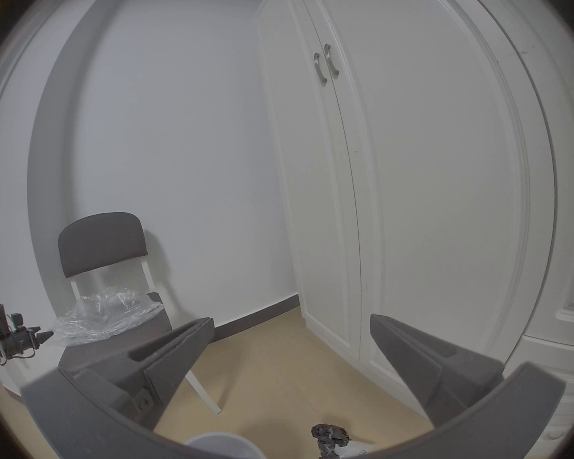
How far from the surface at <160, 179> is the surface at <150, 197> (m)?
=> 0.097 meters.
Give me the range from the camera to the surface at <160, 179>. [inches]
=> 26.4 inches.
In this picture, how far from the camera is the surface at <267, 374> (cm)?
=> 58.4 centimeters.
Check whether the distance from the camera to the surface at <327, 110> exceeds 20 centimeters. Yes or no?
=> Yes.
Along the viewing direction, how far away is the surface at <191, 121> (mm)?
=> 707 millimeters.
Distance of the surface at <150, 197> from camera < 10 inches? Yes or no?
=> No.
